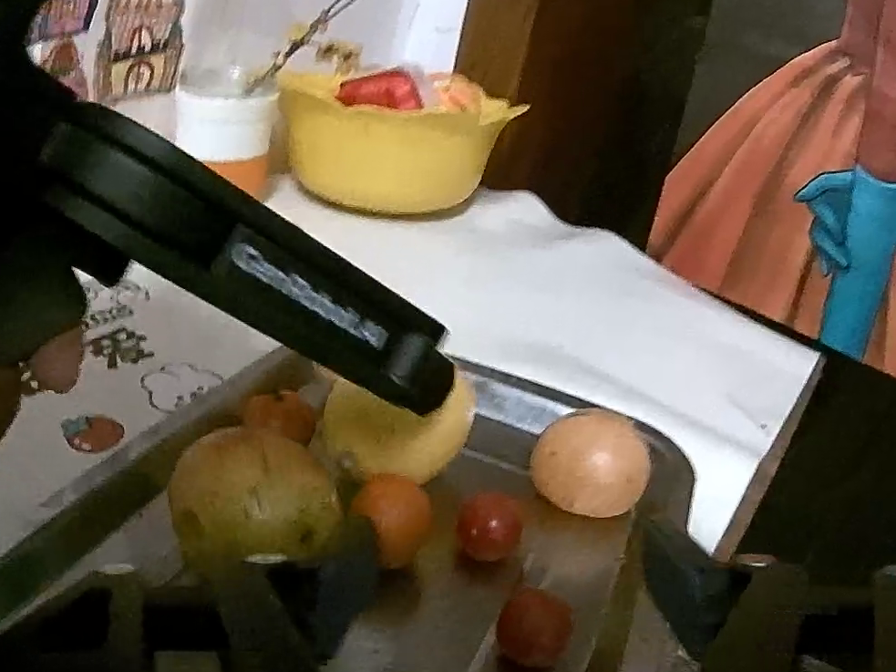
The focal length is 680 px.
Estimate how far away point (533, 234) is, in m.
0.587
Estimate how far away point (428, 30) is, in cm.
65.9
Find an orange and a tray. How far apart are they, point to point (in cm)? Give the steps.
Orange: pixel (396, 516), depth ~ 21.9 cm
Tray: pixel (46, 563), depth ~ 18.4 cm
Difference in the image plane ~ 11.9 cm
Depth difference = 21.9 - 18.4 = 3.5 cm
Distance = sqrt(difference in the image plane**2 + depth difference**2) = sqrt(11.9**2 + 3.5**2) = 12.4 cm
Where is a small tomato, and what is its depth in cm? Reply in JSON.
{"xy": [534, 627], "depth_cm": 19.4}
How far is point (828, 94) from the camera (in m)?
0.670
